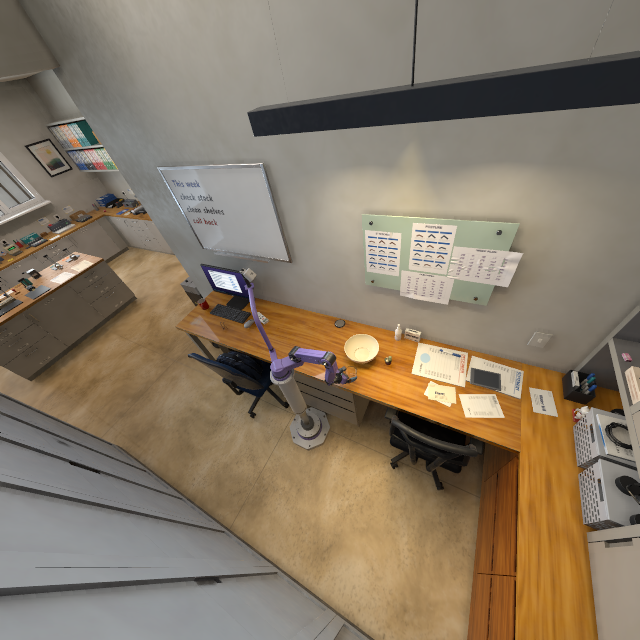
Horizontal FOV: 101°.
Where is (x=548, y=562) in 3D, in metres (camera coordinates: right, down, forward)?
(0.970, 1.030, 1.108)

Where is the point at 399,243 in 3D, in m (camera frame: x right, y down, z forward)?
(0.450, -0.433, 1.476)

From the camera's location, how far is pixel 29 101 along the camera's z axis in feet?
14.720

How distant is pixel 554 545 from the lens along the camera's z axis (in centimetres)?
113.9

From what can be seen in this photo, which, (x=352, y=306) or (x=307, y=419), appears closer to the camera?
(x=352, y=306)

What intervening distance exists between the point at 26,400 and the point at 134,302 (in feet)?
5.898

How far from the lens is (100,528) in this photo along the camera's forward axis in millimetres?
886

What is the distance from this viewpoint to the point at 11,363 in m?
3.249

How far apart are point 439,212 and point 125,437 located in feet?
11.262

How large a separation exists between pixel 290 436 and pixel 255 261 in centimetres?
161.6

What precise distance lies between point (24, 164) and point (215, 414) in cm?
586.4

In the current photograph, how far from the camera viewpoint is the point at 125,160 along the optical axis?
6.783ft

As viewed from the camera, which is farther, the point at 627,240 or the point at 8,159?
the point at 8,159

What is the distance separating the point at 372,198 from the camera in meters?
1.393

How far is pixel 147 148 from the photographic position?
6.132 feet

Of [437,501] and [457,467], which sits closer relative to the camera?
[457,467]

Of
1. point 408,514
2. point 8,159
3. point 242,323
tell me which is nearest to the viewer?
point 408,514

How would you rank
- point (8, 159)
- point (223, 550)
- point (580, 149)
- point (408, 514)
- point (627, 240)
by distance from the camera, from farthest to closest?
point (8, 159) > point (408, 514) > point (223, 550) > point (627, 240) > point (580, 149)

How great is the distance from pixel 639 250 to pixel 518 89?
3.127 feet

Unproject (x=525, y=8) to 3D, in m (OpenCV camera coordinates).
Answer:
(0.612, -0.928, 0.777)

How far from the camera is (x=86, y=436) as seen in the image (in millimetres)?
2188

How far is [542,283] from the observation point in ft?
4.303

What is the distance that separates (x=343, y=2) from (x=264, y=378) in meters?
2.260
